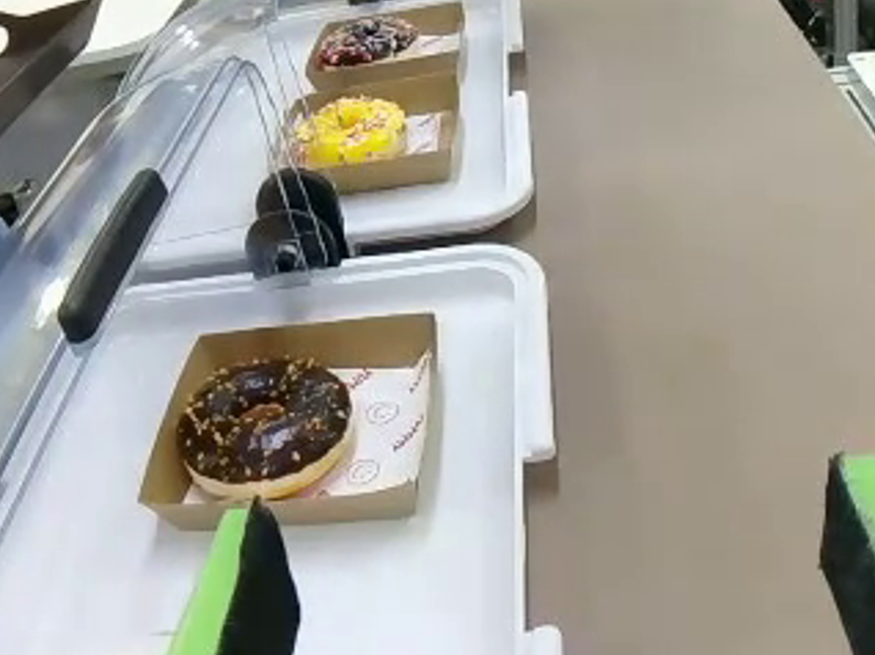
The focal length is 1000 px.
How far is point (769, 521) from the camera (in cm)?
43.0
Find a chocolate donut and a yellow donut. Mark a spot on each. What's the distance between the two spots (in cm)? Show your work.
Chocolate donut: pixel (265, 427), depth ~ 49.2 cm
Yellow donut: pixel (350, 127), depth ~ 76.0 cm
Gap in the image plane ~ 17.4 cm
Depth gap = 76.0 - 49.2 = 26.8 cm
Distance = sqrt(gap in the image plane**2 + depth gap**2) = sqrt(17.4**2 + 26.8**2) = 32.0 cm
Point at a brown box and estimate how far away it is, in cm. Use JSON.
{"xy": [389, 339], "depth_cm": 55.1}
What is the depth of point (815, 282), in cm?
57.0
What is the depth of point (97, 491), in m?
0.508
